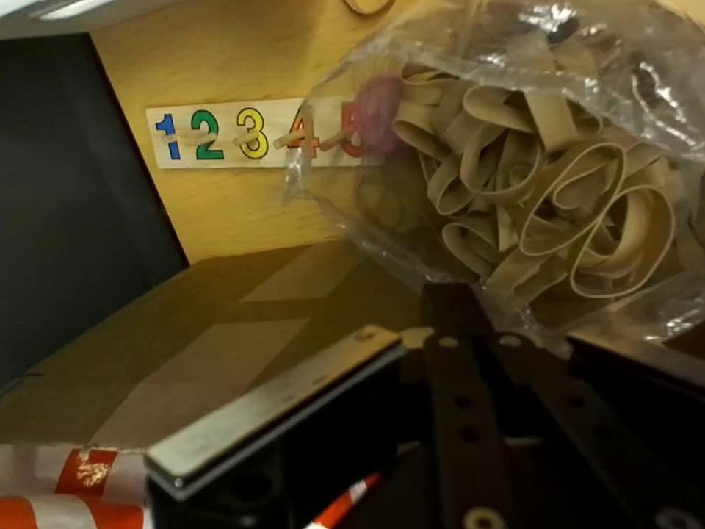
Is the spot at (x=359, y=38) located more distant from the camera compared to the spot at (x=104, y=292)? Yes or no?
No.
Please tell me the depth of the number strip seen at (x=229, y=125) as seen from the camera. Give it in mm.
457
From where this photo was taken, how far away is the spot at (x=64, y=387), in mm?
298
